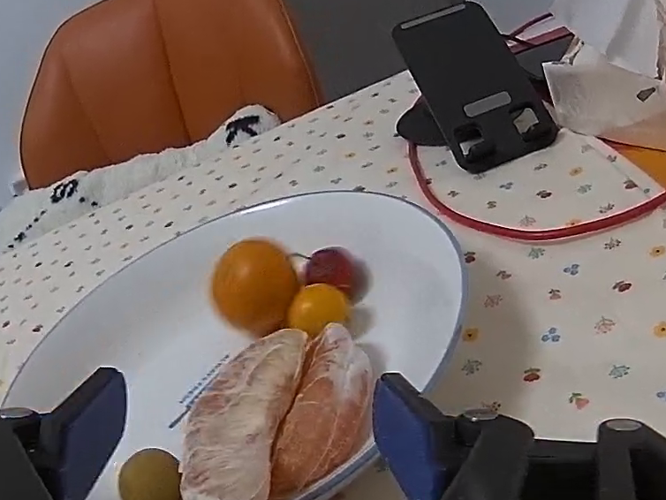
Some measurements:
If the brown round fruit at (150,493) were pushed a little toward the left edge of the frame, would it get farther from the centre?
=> yes
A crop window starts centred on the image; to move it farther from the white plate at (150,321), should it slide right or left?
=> right
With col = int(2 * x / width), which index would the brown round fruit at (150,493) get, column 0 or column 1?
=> column 0
